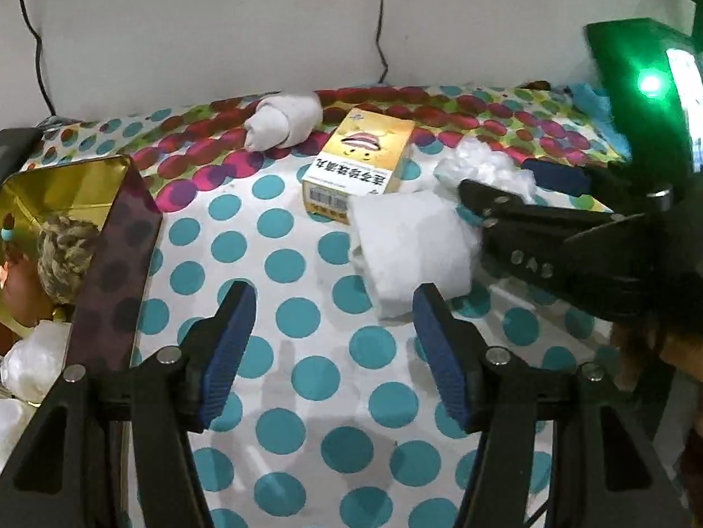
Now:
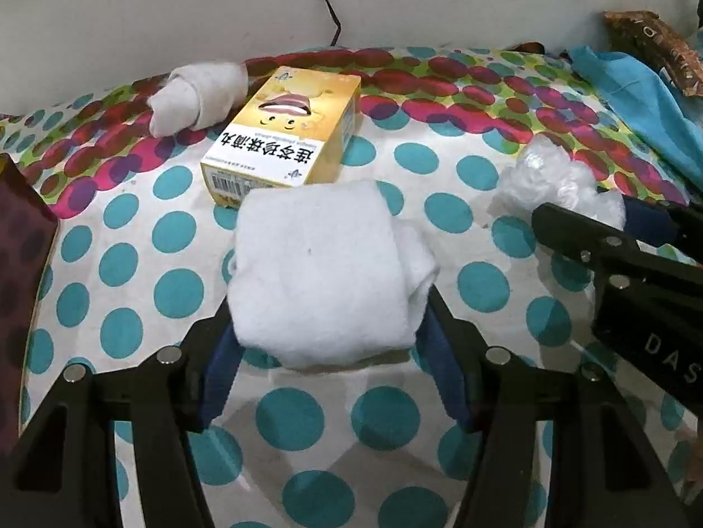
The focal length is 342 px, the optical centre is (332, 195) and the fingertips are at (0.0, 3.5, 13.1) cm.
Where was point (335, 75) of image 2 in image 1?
[394, 118]
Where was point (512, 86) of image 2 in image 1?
[521, 119]
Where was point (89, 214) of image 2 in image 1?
[193, 209]
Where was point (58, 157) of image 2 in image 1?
[148, 161]
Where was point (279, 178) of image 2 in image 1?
[363, 194]
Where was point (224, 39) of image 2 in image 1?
[290, 71]
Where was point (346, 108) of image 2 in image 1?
[405, 144]
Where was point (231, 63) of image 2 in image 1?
[310, 97]
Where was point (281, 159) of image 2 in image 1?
[363, 181]
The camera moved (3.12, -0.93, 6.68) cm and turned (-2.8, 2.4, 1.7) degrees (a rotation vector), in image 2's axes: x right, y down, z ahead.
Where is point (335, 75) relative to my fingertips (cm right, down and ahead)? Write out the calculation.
In image 1: (394, 118)
Lens distortion: small
Without the rotation = (394, 118) rotated by (2.8, -2.4, -1.7) degrees = (377, 99)
Shift in x = 377 - 335 = 42 px
Pixels from centre = 377 - 332 = 45 px
Depth = (focal length · move right - pixels from centre · move ahead) / shift = (342 · 3.12 - 45 · 6.68) / 42 = (1067.04 - 300.6) / 42 = 766.44 / 42 = 18.2 cm
Right of the camera ≈ 0.2 cm
Down from the camera ≈ -6.7 cm
From the fingertips = (right, down, depth) - fingertips = (0.2, -6.7, 18.2) - (0.0, 3.5, 13.1) = (0.2, -10.2, 5.1) cm
Would closing now pinch that exact spot? no
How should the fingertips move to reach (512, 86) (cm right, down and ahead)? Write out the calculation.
In image 1: (521, 119)
Lens distortion: too large to triangulate
Estimated depth ≈ 22.6 cm
Right of the camera ≈ 13.8 cm
Down from the camera ≈ -8.4 cm
From the fingertips = (right, down, depth) - fingertips = (13.8, -8.4, 22.6) - (0.0, 3.5, 13.1) = (13.8, -11.9, 9.5) cm
Would closing now pinch that exact spot? no
